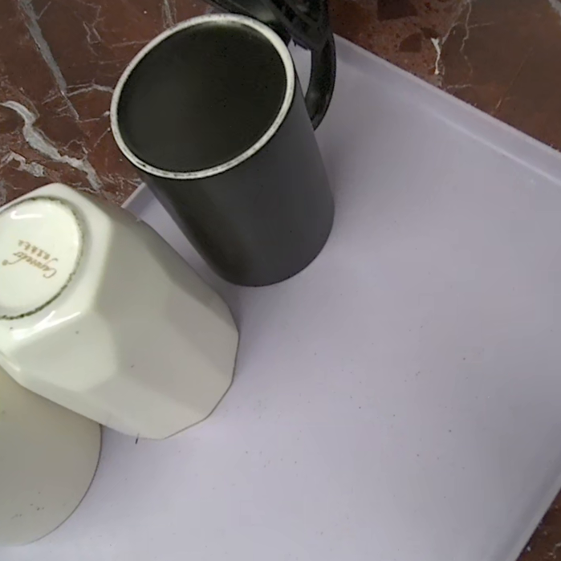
Prompt: The lilac tray near (419, 376) is the target. Which way does the black mug have to move in the image to reach it, right or left?
Response: right

Prompt: Image question: is the black mug up or down from the lilac tray near (419, 376)?
Response: up

Prompt: For grasp planning: is the width of the black mug less than 100 millimetres? True or false?
Response: True.

